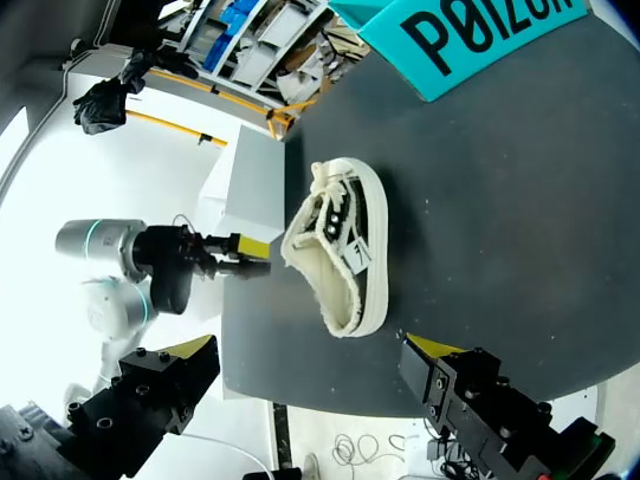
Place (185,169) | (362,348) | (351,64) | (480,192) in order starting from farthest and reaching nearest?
(185,169), (351,64), (362,348), (480,192)

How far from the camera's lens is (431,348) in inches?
3.40

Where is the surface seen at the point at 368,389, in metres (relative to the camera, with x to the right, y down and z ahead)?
(0.064, 0.192, 0.277)

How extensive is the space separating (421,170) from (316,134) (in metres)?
0.322

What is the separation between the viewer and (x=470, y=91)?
9.94 inches

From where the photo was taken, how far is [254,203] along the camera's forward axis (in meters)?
0.516

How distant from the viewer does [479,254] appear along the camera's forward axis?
219 mm

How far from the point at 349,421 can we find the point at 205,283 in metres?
1.234

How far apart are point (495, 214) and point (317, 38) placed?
96.68 inches

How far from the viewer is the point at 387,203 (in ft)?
1.103

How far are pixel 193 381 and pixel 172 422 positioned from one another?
0.075 ft

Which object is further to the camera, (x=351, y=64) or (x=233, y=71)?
(x=233, y=71)

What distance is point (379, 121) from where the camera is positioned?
1.274 ft

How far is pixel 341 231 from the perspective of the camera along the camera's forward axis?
0.970 ft

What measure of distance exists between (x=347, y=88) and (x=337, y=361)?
549 millimetres

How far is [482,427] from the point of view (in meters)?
0.038

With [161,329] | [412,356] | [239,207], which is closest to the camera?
[412,356]

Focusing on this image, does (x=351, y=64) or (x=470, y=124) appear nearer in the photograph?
(x=470, y=124)

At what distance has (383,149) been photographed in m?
0.364

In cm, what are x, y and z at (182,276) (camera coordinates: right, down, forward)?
(-17.5, 4.4, 28.3)

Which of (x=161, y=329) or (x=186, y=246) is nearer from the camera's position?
(x=186, y=246)

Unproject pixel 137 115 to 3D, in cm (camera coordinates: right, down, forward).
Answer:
(-113.1, -80.9, 111.5)

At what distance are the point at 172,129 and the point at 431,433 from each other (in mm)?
2514
